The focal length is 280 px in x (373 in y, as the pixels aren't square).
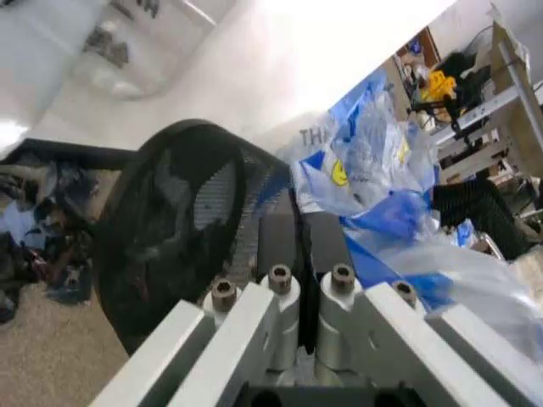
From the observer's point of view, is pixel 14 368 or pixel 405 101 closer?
pixel 14 368

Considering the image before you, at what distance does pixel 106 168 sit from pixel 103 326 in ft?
0.670

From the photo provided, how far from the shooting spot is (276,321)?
0.081m

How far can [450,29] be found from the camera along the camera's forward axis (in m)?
3.866

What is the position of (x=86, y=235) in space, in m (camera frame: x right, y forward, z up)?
(-0.299, 0.443, -0.037)

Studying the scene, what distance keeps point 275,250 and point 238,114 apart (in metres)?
0.450

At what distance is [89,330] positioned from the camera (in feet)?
1.382

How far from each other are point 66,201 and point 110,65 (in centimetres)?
21.2

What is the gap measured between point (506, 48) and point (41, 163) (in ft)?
6.004

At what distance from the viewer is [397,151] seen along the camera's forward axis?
39.43 inches

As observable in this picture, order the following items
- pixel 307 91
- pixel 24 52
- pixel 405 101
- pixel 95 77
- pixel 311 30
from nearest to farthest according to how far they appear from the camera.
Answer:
pixel 24 52
pixel 95 77
pixel 311 30
pixel 307 91
pixel 405 101

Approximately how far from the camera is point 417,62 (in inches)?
146.97

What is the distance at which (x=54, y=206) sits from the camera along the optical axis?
41.8cm

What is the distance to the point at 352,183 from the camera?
894 mm

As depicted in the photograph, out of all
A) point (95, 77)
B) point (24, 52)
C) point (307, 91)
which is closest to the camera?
point (24, 52)

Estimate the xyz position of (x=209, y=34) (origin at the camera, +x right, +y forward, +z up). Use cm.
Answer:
(-7.5, 33.3, 15.4)

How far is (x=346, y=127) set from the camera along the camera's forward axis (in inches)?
37.78

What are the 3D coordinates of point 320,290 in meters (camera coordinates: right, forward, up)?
(0.016, 0.090, -0.021)

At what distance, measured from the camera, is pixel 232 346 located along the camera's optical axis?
0.205 ft

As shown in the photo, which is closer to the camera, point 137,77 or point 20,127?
point 20,127

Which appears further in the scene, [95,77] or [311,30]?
[311,30]

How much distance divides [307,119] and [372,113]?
0.423 m

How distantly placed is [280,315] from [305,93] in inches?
20.23
